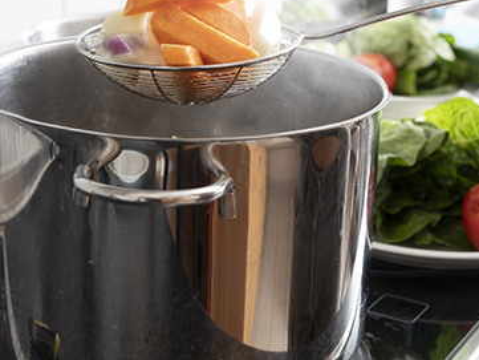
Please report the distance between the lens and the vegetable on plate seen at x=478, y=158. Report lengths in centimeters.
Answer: 112.0 centimeters
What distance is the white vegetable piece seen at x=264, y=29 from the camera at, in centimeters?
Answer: 94.2 centimeters
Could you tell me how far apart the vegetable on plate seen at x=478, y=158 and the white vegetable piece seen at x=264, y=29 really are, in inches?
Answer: 10.8 inches
